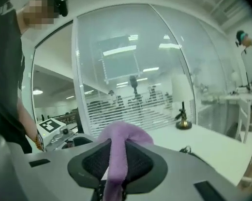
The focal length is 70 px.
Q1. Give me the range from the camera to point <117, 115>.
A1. 0.602 m

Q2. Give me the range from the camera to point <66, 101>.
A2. 2.223 m

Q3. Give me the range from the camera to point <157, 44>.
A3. 0.602 m

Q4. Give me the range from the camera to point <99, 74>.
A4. 0.591 m

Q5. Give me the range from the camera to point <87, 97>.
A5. 0.586 m

